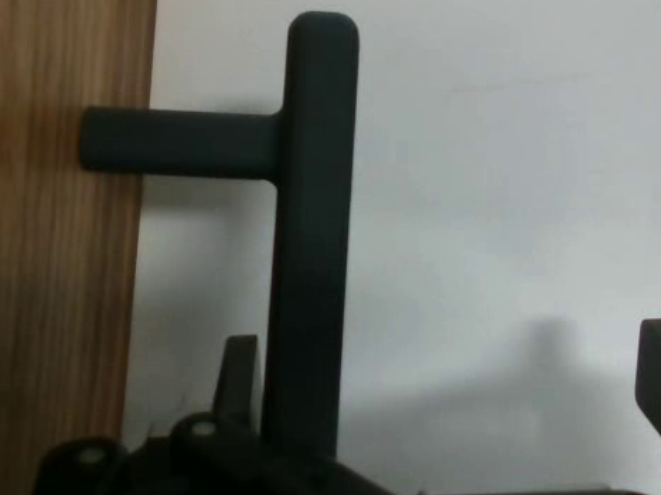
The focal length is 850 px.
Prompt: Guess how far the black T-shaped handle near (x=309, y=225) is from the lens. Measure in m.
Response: 0.165 m

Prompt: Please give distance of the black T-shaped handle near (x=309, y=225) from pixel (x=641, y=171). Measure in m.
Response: 0.111 m

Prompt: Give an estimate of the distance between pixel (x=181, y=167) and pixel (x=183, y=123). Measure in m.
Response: 0.009 m

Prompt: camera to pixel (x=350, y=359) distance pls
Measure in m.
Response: 0.228 m

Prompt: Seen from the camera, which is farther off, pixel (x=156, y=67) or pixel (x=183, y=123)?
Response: pixel (x=156, y=67)

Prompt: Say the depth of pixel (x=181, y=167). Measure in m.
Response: 0.178 m

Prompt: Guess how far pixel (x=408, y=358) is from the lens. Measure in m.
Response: 0.228 m

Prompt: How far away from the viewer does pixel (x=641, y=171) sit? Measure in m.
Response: 0.232 m

